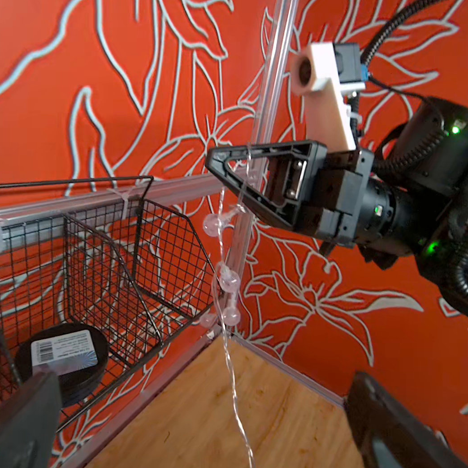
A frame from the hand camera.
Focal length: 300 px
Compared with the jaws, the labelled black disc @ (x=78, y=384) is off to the left.
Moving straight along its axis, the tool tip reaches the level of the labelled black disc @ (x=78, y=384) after 109 mm.
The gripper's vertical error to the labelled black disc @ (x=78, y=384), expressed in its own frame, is 152 mm down.
